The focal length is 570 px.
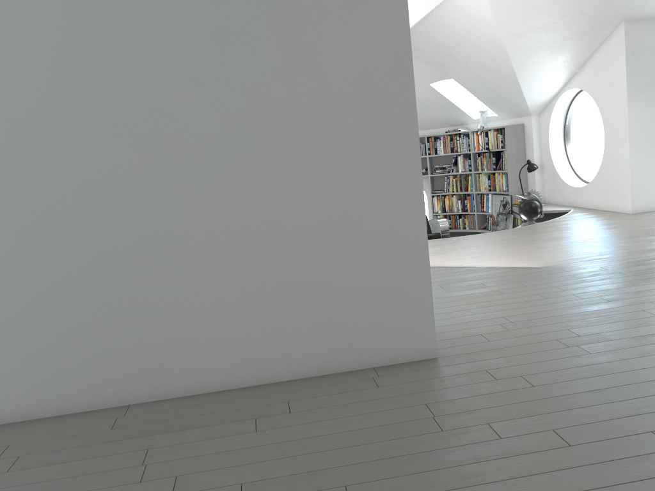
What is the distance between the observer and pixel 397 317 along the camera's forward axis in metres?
3.08

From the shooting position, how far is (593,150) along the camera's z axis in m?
23.6

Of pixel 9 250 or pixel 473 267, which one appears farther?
pixel 473 267

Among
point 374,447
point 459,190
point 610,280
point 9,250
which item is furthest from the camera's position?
point 459,190

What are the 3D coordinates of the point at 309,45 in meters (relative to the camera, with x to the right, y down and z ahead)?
(-0.09, -0.92, 2.85)

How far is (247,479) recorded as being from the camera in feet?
6.95

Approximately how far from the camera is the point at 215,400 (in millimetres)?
2874

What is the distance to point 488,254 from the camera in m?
5.77

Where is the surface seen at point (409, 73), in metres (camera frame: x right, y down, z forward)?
(0.43, -0.80, 2.94)

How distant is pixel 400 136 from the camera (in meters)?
2.97

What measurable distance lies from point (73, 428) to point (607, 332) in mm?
2897

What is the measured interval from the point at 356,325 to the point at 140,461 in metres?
1.25

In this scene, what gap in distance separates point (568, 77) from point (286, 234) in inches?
273

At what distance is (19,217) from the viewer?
9.07 feet

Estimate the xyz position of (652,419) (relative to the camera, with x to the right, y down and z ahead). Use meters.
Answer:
(1.28, 0.75, 2.24)

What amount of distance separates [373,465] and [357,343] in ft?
3.19

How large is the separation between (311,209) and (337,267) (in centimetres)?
34

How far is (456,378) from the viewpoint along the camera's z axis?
9.27 ft

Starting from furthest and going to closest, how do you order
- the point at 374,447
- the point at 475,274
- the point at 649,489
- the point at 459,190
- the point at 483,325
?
the point at 459,190
the point at 475,274
the point at 483,325
the point at 374,447
the point at 649,489

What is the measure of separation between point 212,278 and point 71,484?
3.61 feet

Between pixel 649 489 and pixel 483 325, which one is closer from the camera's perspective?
pixel 649 489

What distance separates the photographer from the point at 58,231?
2794mm
